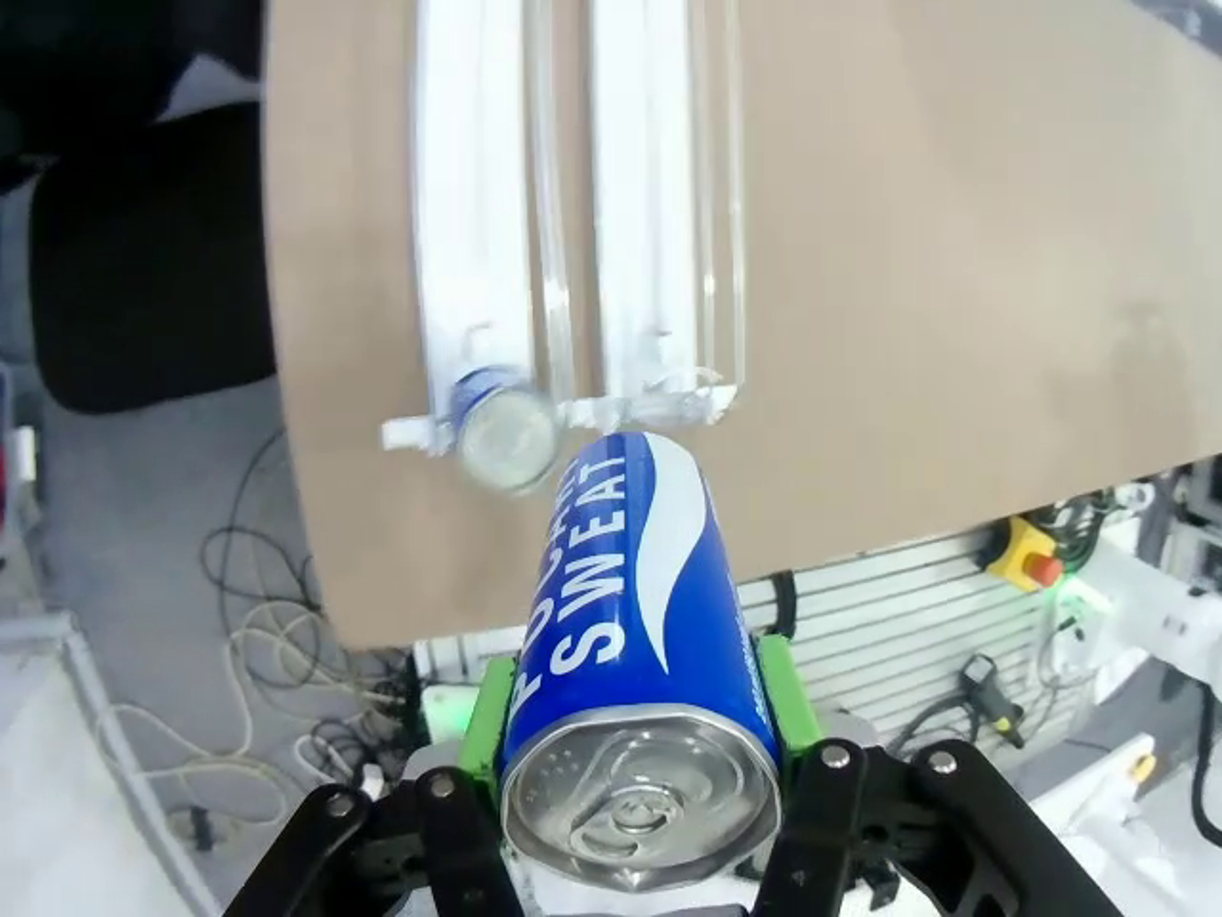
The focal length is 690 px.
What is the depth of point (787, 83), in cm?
44.4
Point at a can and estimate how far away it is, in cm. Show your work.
Location: (506, 428)
Opposite edges: (455, 428), (558, 428)
Apparent size = 558 − 455 = 103 px
True size ≈ 4.9 cm
Depth = focal length × true size / apparent size = 690 × 4.9 / 103 = 32.8 cm
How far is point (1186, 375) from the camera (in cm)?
67.8
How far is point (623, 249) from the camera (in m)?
0.443
